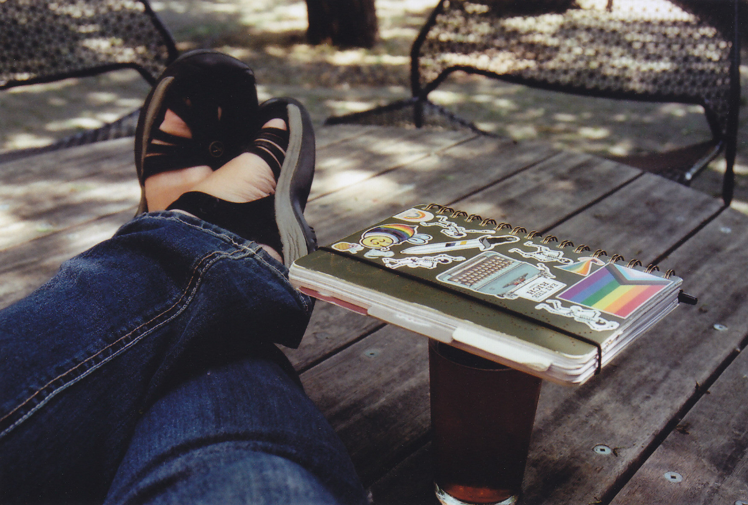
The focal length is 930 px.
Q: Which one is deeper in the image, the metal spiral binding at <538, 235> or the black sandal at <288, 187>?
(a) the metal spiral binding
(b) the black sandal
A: b
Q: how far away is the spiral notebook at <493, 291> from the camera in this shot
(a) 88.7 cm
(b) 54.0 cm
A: b
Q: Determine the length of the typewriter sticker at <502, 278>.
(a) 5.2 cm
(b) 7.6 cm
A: b
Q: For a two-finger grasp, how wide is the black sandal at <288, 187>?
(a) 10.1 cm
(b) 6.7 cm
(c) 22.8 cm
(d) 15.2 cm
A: a
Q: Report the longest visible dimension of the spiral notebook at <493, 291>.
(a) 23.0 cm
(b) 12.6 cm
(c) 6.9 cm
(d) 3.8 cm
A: a
